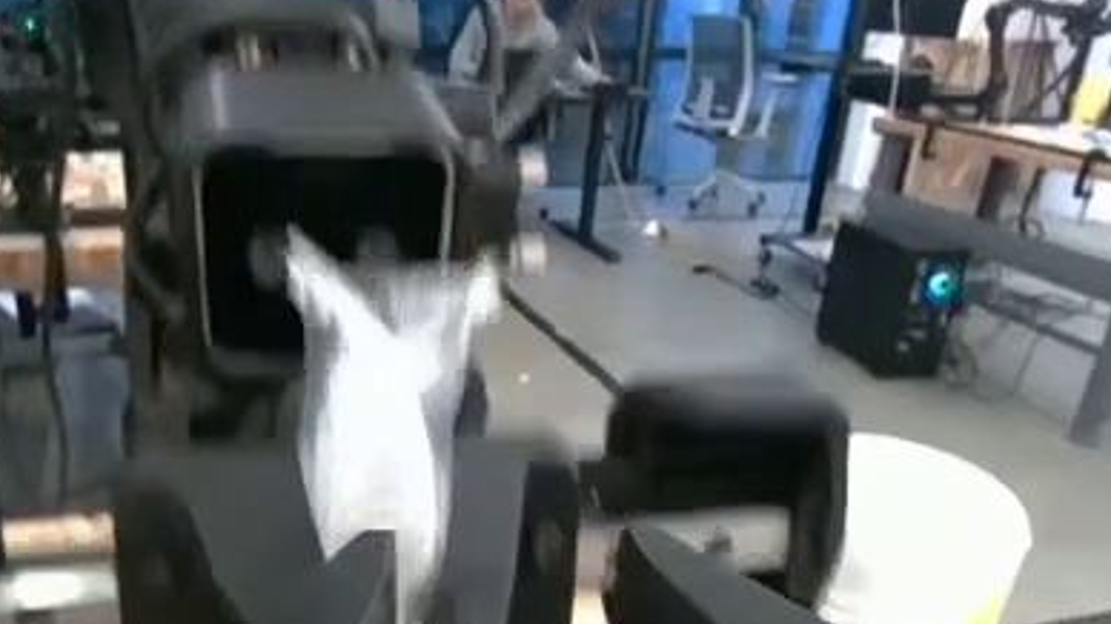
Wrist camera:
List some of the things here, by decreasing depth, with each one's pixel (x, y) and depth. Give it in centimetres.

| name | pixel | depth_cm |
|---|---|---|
| gray office chair | [728, 101] | 520.9 |
| black computer tower | [889, 304] | 329.1 |

